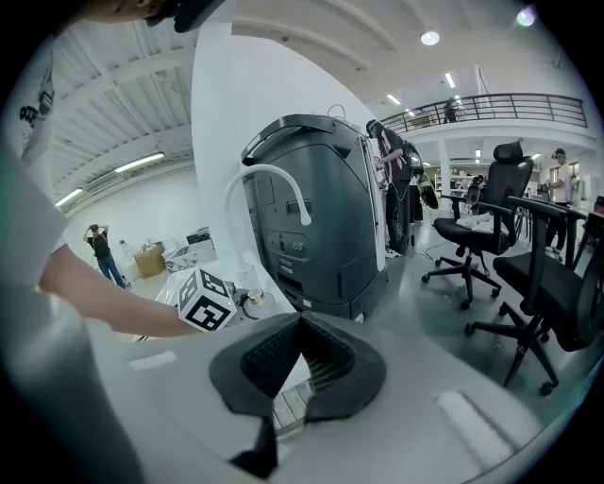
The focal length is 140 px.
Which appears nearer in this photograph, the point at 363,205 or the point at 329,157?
the point at 329,157

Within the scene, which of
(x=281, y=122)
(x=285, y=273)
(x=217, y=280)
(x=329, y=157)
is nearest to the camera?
(x=217, y=280)

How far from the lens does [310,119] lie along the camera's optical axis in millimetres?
353

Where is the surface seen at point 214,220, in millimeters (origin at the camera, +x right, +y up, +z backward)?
(-454, 104, -664)

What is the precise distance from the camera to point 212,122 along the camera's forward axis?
0.55 meters

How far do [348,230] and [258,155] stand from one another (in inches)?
20.28

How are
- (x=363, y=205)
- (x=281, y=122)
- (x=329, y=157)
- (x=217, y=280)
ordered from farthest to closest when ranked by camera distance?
(x=363, y=205) > (x=329, y=157) > (x=281, y=122) > (x=217, y=280)

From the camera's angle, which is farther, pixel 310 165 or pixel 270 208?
pixel 270 208

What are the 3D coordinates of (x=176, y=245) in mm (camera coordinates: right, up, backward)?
(-3056, -109, -2767)

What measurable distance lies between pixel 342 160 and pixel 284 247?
42.6 cm

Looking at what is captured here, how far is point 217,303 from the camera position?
182 millimetres

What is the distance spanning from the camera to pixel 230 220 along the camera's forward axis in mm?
282

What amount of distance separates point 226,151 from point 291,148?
0.43 m

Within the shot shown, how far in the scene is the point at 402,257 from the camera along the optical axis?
132.5cm

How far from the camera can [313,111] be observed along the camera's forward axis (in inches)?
56.12

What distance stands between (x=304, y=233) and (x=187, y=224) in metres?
3.64

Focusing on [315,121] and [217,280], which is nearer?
[217,280]

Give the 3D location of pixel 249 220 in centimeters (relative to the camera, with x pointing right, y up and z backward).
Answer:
(-28.7, 10.8, -73.9)

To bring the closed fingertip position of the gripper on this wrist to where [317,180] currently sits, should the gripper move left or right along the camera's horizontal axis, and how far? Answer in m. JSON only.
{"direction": "right", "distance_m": 0.055}

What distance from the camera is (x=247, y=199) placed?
74.0cm

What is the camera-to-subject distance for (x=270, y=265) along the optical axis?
2.558 ft

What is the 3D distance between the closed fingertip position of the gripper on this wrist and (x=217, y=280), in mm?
192

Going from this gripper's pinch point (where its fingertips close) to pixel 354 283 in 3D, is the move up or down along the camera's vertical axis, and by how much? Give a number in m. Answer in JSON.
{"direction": "down", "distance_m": 0.129}

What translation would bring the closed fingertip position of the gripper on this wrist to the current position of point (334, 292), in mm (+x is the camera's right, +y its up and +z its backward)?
(135, -155, -439)

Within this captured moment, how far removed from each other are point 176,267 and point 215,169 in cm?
69.7

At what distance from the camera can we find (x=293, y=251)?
0.61 meters

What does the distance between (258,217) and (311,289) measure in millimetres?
467
